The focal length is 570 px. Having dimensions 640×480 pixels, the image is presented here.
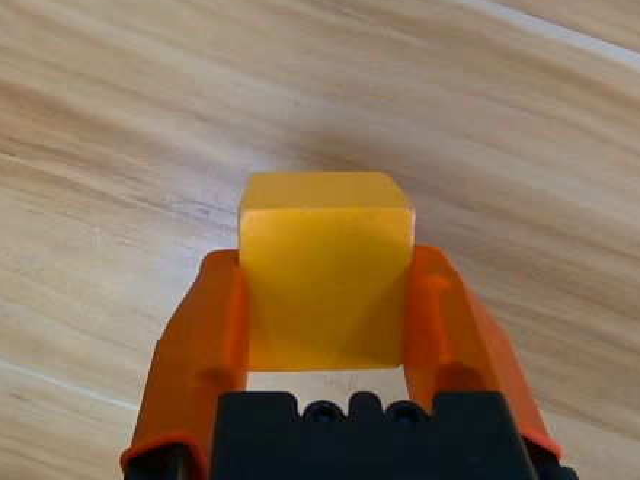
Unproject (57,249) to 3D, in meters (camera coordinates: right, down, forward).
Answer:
(-0.118, 0.004, 0.251)

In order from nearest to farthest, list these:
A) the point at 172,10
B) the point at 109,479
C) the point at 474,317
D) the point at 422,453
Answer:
the point at 422,453
the point at 474,317
the point at 172,10
the point at 109,479

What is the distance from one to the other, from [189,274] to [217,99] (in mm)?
77

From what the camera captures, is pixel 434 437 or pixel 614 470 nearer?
pixel 434 437

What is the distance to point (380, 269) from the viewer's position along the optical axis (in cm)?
13.4

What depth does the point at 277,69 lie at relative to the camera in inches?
9.24

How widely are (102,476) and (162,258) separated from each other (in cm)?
11.6

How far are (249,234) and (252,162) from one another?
118 millimetres

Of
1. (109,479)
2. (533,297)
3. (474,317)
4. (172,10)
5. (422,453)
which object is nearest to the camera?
(422,453)

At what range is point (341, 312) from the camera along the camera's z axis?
13.7 centimetres

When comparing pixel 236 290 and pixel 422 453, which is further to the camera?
pixel 236 290

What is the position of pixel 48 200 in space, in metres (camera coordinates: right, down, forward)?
(-0.120, -0.018, 0.247)

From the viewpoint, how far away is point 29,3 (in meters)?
0.230

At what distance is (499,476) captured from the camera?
72mm

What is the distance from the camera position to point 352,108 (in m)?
0.238

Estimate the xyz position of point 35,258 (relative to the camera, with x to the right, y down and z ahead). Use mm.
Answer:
(-129, 8, 252)

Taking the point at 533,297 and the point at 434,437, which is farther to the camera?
the point at 533,297

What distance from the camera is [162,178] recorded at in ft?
0.802

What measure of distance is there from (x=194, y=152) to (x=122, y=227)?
4.7 centimetres

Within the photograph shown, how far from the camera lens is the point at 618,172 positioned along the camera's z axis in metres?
0.242

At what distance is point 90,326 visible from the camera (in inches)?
10.18

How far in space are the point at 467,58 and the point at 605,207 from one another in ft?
0.284

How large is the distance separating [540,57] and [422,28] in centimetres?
4.9
